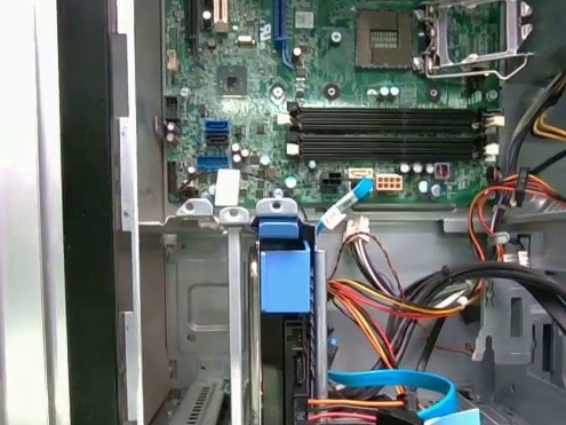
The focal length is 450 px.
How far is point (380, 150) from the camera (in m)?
0.33
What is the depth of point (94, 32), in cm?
17.0
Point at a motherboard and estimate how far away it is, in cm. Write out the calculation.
Location: (299, 87)
Endpoints: (164, 97), (497, 97)
Apparent span = 497 − 164 = 333 px
Physical span ≈ 24.7 cm
Distance = focal length × physical span / apparent span = 450 × 24.7 / 333 = 33.4 cm
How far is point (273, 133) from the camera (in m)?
0.33
